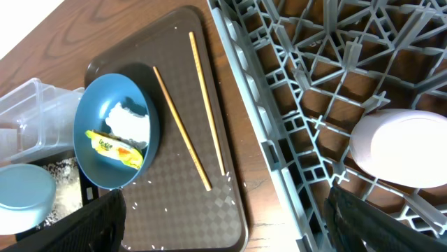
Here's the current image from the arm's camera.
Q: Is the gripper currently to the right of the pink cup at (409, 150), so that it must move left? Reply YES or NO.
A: NO.
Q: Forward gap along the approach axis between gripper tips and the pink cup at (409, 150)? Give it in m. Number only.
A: 0.071
